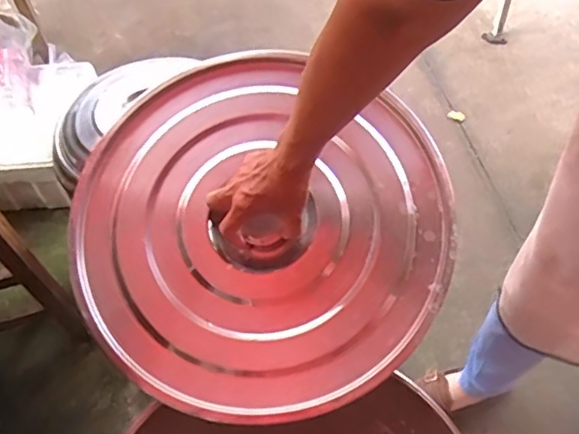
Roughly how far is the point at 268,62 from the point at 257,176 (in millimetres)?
205

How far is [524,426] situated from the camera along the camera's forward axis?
1115 mm

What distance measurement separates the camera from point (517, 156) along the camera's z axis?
1.607 metres

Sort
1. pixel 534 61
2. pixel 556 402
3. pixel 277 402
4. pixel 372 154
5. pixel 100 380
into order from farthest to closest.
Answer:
pixel 534 61 > pixel 100 380 > pixel 556 402 > pixel 372 154 > pixel 277 402

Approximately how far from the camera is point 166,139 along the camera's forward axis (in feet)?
2.517

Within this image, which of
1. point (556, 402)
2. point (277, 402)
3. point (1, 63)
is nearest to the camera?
point (277, 402)

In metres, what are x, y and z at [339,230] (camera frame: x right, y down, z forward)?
(0.064, 0.017, 0.734)

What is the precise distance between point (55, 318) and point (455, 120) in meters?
1.204

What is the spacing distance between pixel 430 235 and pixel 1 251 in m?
0.880

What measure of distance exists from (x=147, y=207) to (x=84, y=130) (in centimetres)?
42.5

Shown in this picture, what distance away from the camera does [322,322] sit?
2.228ft

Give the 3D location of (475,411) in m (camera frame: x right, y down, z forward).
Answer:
(0.365, 0.381, 1.119)

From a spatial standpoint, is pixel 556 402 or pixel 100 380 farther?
pixel 100 380

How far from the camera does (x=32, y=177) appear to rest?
4.867ft

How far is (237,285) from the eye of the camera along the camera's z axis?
2.346 ft

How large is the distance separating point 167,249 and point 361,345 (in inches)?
10.56

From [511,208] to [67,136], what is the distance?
3.608ft

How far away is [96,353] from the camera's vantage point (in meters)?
1.310

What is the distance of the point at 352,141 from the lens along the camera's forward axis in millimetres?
720

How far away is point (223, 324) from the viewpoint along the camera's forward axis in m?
0.703

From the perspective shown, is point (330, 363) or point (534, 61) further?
point (534, 61)

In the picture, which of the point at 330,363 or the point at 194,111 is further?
the point at 194,111

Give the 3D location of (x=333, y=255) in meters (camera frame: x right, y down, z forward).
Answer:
(0.054, 0.047, 0.706)
